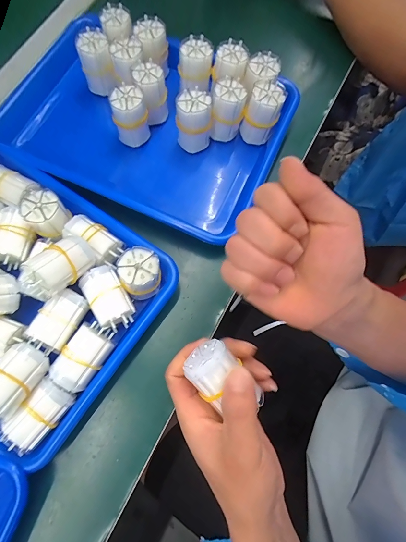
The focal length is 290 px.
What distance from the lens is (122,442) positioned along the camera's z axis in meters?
0.27

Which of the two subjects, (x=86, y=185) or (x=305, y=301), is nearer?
(x=305, y=301)

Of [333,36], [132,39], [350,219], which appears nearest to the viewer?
[350,219]

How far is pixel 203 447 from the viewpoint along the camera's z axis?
20.9 centimetres

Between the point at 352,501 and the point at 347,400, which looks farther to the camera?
the point at 347,400

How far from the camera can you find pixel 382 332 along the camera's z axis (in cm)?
27.2

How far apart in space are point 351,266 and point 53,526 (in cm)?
34.3

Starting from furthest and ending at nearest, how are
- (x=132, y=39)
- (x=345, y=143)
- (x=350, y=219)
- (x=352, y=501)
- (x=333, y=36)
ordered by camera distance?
(x=345, y=143)
(x=333, y=36)
(x=132, y=39)
(x=352, y=501)
(x=350, y=219)

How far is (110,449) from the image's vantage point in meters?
0.27

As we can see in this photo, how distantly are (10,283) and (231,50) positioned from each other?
0.36 meters

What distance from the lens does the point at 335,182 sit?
2.185ft

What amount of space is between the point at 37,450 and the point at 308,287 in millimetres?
276

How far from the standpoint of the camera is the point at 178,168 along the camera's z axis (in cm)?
37.9

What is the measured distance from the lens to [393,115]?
2.180 ft

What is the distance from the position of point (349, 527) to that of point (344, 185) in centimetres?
59.6

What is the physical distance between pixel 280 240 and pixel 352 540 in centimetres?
34.1

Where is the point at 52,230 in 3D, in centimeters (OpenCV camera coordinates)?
(-16.0, -4.1, 30.2)

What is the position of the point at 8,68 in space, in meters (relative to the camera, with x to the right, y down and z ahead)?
(-0.304, -0.312, 0.459)

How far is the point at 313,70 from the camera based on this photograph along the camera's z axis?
0.49m

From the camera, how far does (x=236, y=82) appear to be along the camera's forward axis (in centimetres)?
34.4

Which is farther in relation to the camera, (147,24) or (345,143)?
(345,143)

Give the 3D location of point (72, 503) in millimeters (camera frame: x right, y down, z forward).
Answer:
(-123, 219, 250)

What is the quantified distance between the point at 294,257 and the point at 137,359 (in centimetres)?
19.4
